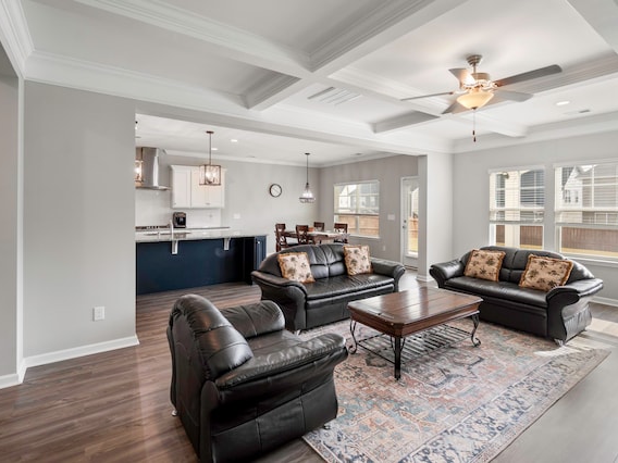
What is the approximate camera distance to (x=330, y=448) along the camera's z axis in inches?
81.8

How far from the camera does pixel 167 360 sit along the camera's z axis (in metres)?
3.36

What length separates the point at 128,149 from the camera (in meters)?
3.63

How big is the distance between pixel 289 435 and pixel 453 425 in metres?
1.10

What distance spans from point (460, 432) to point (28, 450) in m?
2.65

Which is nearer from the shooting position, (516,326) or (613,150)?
(516,326)

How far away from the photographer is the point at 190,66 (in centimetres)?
348

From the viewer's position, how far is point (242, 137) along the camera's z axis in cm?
698

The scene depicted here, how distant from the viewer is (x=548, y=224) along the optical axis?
5649 mm

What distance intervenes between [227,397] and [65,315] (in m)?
2.59

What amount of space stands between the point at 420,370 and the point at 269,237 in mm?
7538

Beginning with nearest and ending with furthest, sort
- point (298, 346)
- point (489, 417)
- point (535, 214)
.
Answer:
point (298, 346), point (489, 417), point (535, 214)

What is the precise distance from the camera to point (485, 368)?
3.05 meters

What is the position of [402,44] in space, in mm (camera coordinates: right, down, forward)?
(792, -1593, 2918)

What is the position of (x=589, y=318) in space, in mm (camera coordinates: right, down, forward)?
(3259, 1018, 3901)

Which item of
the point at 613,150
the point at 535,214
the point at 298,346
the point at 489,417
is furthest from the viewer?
the point at 535,214

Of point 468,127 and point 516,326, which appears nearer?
point 516,326

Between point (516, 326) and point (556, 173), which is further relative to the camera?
point (556, 173)

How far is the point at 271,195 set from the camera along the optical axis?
33.2ft

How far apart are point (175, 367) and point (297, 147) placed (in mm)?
6228

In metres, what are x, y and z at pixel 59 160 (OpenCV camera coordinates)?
(-2.30, -0.66, 3.31)

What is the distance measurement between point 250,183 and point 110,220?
20.9 ft

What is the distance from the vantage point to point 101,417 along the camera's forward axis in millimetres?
2463
